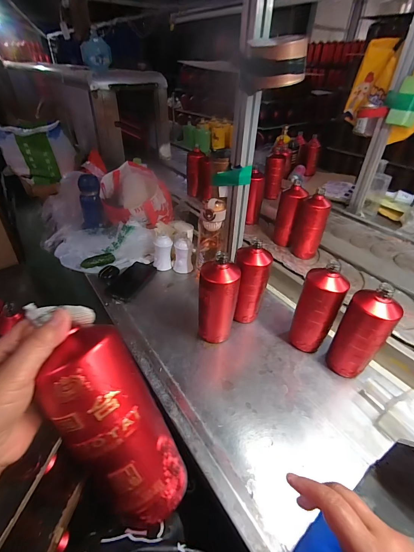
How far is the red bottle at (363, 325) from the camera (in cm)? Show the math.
Endpoints: (391, 286), (333, 372)
True size ~ 20.0 cm
Size in the image = sqrt((391 - 333)**2 + (372 - 286)**2) = 104 px
Focal length ~ 280 px
Depth = focal length * true size / size in the image = 280 * 20.0 / 104 = 53.8 cm
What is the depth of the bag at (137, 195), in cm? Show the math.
Endpoints: (100, 195), (170, 196)
True size ~ 24.3 cm
Size in the image = sqrt((170 - 100)**2 + (196 - 195)**2) = 70 px
Depth = focal length * true size / size in the image = 280 * 24.3 / 70 = 97.2 cm
